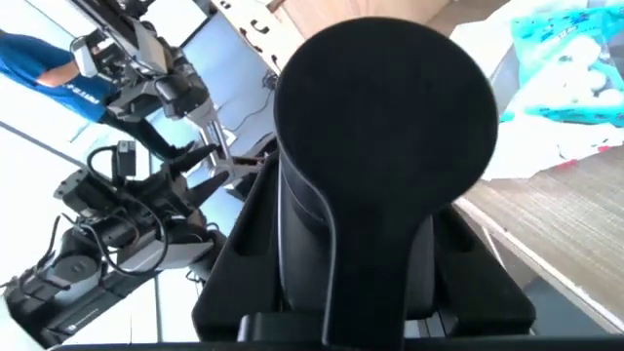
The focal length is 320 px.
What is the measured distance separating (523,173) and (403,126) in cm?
43.2

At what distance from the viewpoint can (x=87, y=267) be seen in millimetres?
440

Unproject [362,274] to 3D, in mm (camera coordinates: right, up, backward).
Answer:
(8, -17, -53)

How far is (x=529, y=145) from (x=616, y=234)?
0.128 m

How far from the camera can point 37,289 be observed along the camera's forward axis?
1.406 feet

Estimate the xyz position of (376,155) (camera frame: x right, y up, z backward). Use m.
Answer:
(0.011, 0.003, -0.054)

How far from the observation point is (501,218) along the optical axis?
0.420 meters

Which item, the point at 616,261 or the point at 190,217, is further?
the point at 190,217

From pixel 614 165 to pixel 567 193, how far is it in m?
0.061

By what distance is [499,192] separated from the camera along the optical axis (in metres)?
0.441

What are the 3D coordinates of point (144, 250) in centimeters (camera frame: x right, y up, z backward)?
(-25.0, -11.5, -47.2)

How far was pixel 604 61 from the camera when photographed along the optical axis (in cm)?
38.3

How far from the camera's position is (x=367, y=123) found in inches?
2.16

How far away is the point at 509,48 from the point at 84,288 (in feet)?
2.471

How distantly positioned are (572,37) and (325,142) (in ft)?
1.720

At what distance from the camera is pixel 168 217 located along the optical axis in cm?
48.6

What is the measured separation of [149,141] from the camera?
2.194 metres

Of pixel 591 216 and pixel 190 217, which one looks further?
pixel 190 217

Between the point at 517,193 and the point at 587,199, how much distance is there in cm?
7.3

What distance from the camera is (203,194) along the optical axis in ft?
1.803
